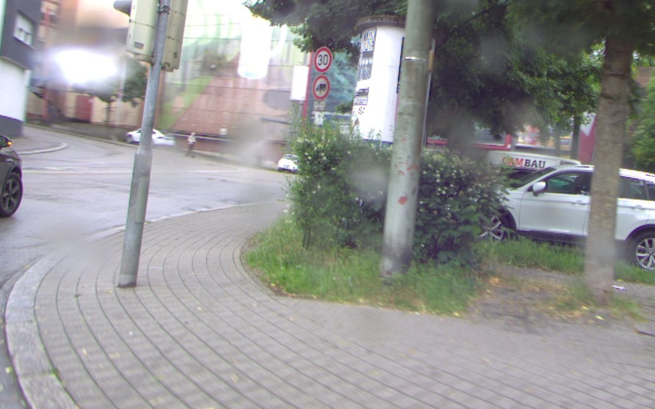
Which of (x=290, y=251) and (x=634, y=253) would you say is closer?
(x=290, y=251)

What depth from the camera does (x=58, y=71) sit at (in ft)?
223

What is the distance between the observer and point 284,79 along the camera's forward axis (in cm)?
5681

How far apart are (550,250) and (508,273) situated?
1.88 metres

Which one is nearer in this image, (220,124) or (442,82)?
(442,82)

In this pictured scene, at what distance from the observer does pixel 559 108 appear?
10976 mm

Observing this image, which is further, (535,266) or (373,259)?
(535,266)

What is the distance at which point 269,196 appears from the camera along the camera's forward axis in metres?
19.5

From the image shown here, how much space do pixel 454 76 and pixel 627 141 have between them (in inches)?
191

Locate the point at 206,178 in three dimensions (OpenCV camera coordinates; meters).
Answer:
(-4.68, -1.01, 24.10)

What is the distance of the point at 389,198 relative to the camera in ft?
20.1

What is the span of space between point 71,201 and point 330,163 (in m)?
7.63

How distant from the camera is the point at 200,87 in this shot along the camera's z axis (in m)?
60.9

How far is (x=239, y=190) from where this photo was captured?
66.4ft

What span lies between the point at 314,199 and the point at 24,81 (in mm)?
32978

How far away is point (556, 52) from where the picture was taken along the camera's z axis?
617 cm

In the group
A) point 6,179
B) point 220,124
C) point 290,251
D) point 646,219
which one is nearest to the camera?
point 290,251

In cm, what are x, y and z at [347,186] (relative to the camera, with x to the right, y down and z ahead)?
(27, -23, 772)

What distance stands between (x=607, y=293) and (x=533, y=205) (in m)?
4.04

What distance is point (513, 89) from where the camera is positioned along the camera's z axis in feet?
34.9

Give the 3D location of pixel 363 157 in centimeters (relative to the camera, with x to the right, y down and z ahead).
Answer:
(44, -53, 702)

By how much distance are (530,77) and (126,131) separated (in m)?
51.8

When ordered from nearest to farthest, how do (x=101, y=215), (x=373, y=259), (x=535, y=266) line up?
(x=373, y=259) → (x=535, y=266) → (x=101, y=215)
